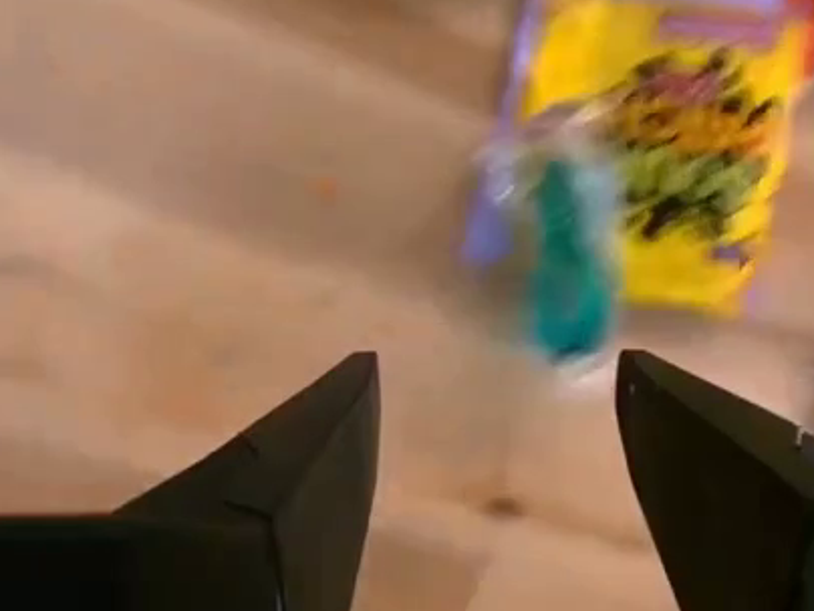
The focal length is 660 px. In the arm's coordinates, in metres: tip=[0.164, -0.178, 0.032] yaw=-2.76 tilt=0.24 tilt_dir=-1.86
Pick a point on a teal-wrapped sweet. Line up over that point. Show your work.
Teal-wrapped sweet: pixel (565, 287)
Going straight down, the gripper lands at: (463, 312)
Gap right in the image ≈ 0.021 m
Gap up in the image ≈ 0.008 m
Image right, in the arm's axes = (cos(yaw), sin(yaw)) = (cos(-2.76), sin(-2.76)) = (-0.928, -0.372)
Image up, in the arm's axes = (-sin(yaw), cos(yaw)) = (0.372, -0.928)
Move = gap right · image right + gap up · image up = 0.021 · (-0.928, -0.372) + 0.008 · (0.372, -0.928) = (-0.017, -0.015) m
Target = tip + move = (0.164, -0.178) + (-0.017, -0.015) = (0.147, -0.193) m
Length of the move = √((-0.017)² + (-0.015)²) = 0.023 m
Lined up before the move (within 0.02 m)? 0.023 ≥ 0.02, so no
